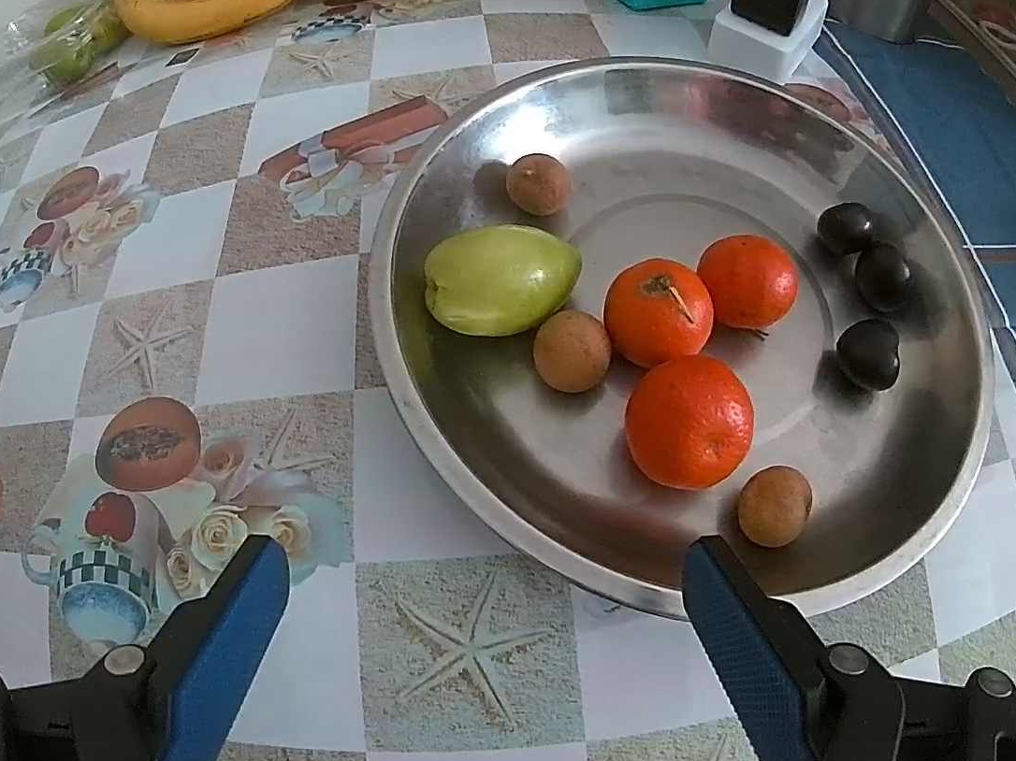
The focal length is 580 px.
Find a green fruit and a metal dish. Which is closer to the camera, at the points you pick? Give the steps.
Green fruit: pixel (491, 280), depth ≈ 18.0 cm
Metal dish: pixel (678, 158), depth ≈ 23.7 cm
Compare the depths: 18.0 < 23.7
Closer to the camera: green fruit
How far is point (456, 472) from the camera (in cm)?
15.2
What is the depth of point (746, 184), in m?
0.230
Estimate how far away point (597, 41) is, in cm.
28.4
